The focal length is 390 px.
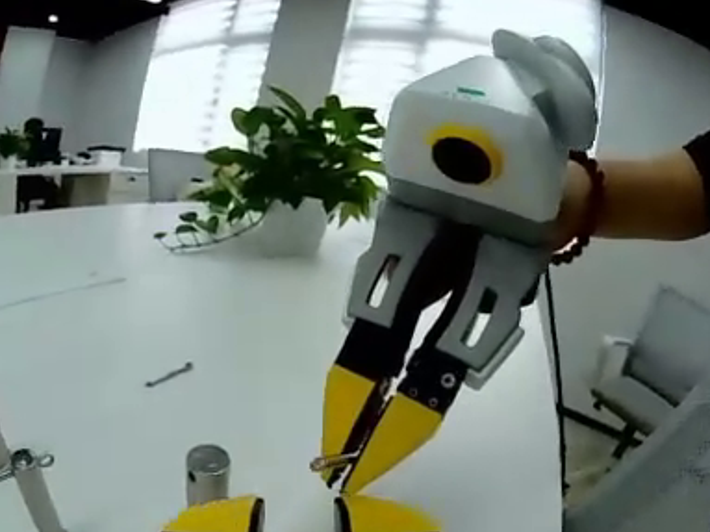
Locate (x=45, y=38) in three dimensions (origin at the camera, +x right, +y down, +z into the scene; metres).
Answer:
(-4.049, -3.519, 3.542)

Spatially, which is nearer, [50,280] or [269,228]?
[50,280]

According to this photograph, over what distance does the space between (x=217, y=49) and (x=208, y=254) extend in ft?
12.007

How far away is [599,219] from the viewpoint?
0.207m

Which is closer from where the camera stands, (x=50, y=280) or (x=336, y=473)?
(x=336, y=473)

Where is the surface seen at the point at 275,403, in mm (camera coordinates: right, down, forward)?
(-63, 110, 298)

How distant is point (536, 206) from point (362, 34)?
3.031m

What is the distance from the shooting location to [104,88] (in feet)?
13.995

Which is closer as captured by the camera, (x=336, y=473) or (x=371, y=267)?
(x=336, y=473)

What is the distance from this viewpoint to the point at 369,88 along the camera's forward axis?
2.636 meters

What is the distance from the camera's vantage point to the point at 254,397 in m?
0.299

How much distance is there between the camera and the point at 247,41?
127.52 inches

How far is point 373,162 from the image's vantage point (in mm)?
777

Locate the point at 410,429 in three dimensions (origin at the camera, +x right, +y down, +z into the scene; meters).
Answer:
(0.022, 0.060, 0.137)

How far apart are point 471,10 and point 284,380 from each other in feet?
9.404

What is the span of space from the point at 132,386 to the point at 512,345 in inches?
10.65

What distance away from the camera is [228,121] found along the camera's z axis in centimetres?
337.7

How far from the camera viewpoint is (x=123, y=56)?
160.62 inches

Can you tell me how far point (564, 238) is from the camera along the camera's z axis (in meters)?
0.194

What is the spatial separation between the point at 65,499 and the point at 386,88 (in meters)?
2.838

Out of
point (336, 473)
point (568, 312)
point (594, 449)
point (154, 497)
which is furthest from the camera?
point (568, 312)

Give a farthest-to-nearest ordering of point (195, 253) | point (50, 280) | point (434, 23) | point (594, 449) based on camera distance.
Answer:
point (434, 23)
point (594, 449)
point (195, 253)
point (50, 280)

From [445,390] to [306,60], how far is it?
10.449 ft
